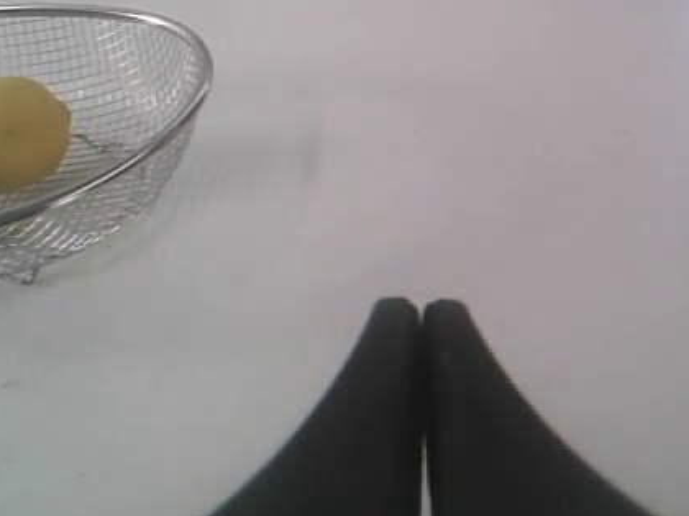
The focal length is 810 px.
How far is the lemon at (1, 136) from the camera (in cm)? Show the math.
Physical size ≈ 6.0 cm
Endpoints: (1, 77), (1, 194)
Size in pixels = 194 - 77 = 117 px
Distance = focal length · physical size / size in pixels = 810 · 6.0 / 117 = 41.5 cm
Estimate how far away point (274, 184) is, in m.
0.416
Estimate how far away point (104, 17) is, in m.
0.466
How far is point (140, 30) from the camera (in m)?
0.455
